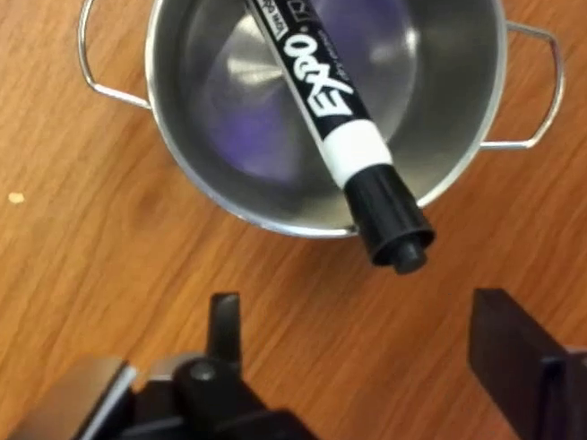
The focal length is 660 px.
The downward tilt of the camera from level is 80°.
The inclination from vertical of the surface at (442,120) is 11°.
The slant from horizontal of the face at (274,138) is 5°.
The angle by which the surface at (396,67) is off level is 21°.
